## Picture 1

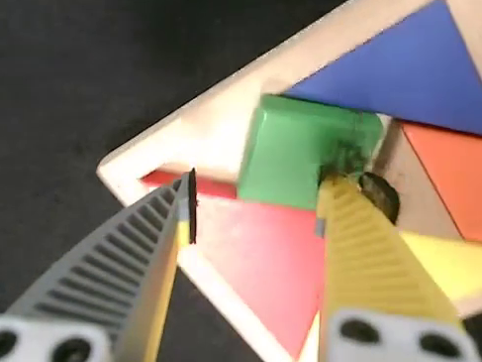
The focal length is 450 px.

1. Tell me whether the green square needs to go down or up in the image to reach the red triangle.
down
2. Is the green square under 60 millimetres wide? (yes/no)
yes
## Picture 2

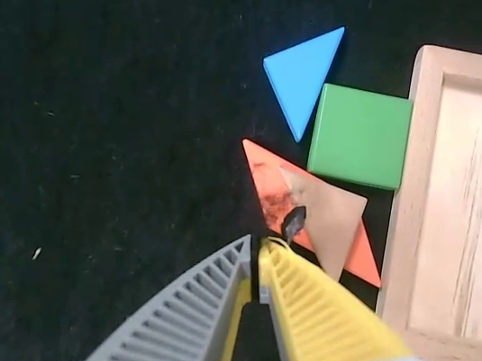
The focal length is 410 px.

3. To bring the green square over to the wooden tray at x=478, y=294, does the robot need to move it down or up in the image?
down
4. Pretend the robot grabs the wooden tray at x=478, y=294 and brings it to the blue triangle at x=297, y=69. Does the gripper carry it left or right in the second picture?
left
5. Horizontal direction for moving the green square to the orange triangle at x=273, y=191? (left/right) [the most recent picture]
left
